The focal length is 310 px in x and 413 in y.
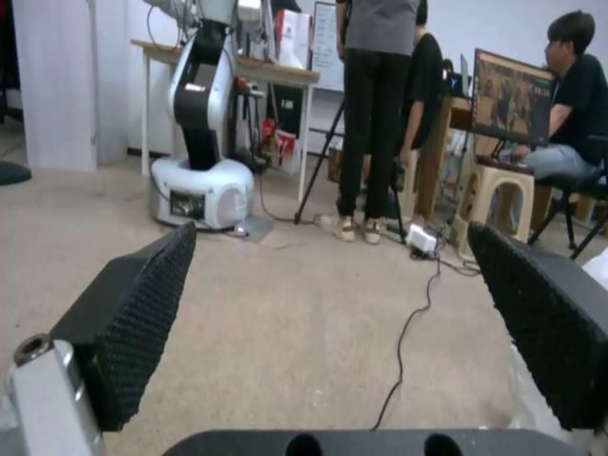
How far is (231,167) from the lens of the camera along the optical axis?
1.67 meters

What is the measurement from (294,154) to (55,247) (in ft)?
7.07

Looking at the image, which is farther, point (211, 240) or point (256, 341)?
point (211, 240)

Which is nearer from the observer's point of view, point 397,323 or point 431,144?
point 397,323

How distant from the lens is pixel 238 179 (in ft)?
5.26

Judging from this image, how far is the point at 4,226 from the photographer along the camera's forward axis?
1.26m

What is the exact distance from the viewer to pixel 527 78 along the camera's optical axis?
1875mm

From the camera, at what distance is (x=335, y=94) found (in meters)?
3.53

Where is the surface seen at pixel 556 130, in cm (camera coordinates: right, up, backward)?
(167.0, 48.9, -203.2)

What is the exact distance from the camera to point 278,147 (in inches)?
121.58

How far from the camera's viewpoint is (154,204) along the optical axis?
1.54 metres

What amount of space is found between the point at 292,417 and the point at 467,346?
700mm

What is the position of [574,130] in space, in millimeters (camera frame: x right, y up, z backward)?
(1735, 476, -1968)

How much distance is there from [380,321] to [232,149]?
2068 millimetres

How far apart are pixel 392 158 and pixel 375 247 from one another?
0.40 meters

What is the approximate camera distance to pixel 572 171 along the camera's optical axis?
1944 mm

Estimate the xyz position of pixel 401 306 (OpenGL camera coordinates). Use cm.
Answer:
(39.0, -24.0, -125.2)

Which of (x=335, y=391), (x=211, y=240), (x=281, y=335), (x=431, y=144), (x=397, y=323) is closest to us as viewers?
(x=335, y=391)

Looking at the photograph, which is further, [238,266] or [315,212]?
[315,212]

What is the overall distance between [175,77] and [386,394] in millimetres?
1410

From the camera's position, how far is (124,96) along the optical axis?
8.275ft

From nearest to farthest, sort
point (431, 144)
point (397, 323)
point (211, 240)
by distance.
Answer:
point (397, 323), point (211, 240), point (431, 144)

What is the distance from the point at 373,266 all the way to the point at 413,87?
113.1 cm
